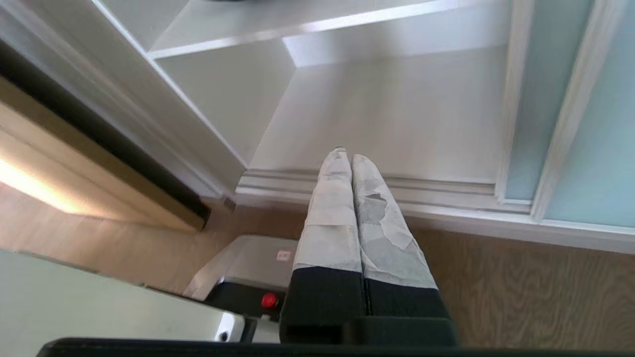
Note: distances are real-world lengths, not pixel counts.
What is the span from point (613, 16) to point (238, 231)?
36.15 inches

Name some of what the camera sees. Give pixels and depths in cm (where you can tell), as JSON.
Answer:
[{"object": "wooden floor", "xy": [521, 298], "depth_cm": 66.7}, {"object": "door track", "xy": [397, 191]}]

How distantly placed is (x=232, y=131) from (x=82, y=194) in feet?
1.849

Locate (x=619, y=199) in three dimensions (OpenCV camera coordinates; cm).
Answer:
(50.0, 3.4, 52.8)

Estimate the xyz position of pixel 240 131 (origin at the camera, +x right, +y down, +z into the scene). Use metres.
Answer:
(-0.236, -0.143, 0.957)

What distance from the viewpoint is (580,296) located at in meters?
0.631

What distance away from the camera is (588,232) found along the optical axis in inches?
24.93

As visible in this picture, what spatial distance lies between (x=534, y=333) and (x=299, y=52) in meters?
1.034

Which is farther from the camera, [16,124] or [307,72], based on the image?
[307,72]

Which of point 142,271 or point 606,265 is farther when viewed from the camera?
point 142,271

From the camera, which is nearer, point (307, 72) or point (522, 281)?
point (522, 281)

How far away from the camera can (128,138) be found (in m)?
0.810

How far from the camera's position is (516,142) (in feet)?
1.719

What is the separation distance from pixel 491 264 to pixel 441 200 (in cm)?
17.9

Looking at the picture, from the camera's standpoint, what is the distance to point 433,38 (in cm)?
93.3

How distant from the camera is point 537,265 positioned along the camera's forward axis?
2.256 ft

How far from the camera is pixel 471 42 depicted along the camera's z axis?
35.44 inches

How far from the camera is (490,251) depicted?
73.5cm
